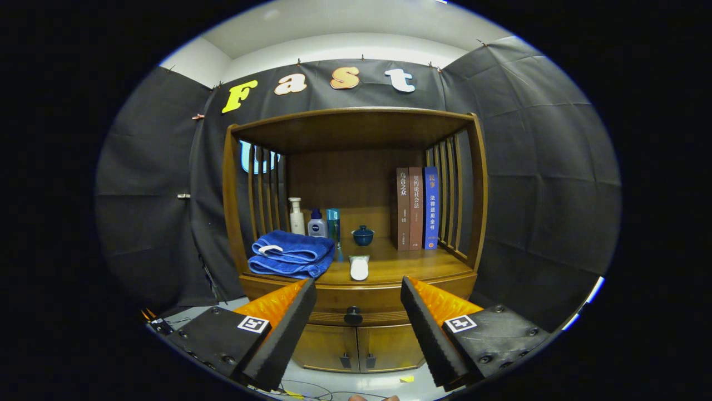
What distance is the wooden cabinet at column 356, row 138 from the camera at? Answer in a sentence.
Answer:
That's 47.8 cm.
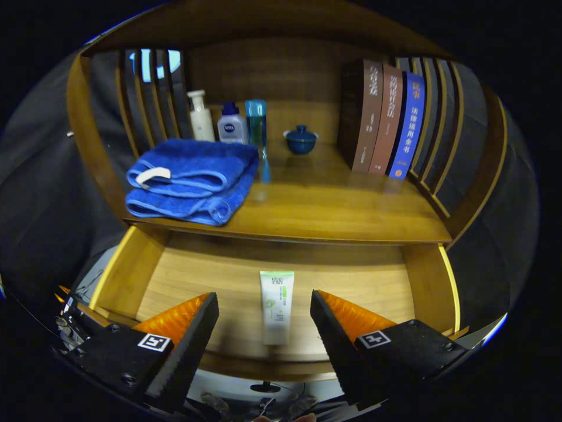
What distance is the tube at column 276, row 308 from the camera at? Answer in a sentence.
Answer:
That's 24.5 cm.
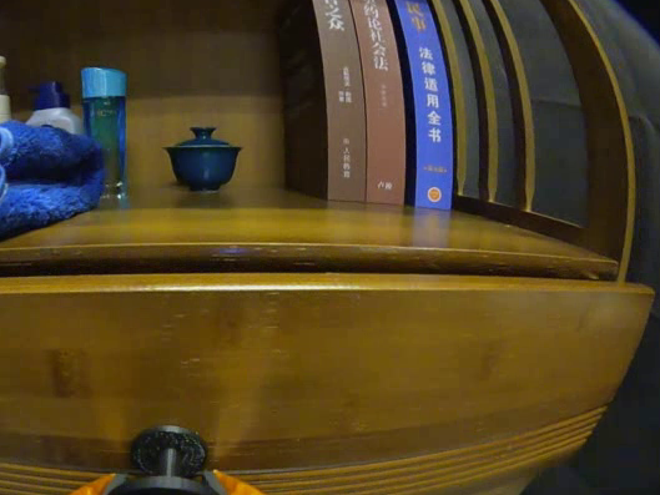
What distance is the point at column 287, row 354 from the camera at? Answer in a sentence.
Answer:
That's 12.3 cm.
